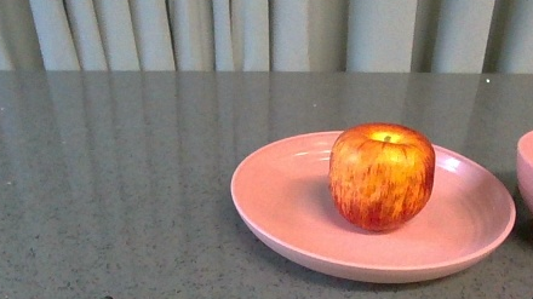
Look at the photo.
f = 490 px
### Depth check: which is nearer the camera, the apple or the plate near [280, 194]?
the apple

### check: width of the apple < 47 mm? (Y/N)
N

